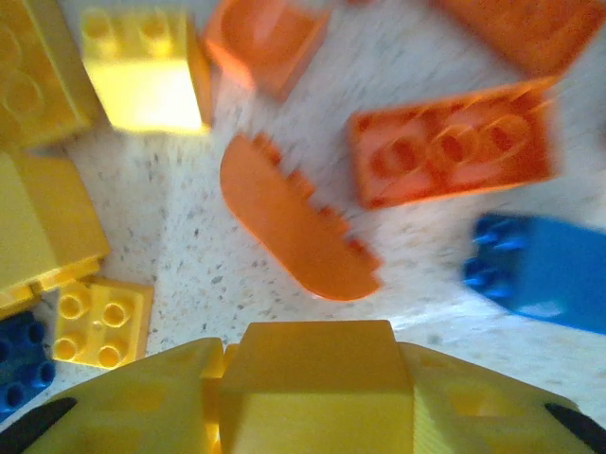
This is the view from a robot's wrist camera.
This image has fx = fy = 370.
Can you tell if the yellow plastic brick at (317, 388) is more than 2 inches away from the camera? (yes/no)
yes
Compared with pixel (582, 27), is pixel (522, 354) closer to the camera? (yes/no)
no
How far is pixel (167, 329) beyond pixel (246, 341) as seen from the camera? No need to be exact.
around 2 inches
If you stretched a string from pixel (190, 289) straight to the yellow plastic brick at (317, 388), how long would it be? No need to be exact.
around 3 inches
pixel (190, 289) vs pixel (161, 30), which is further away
pixel (190, 289)
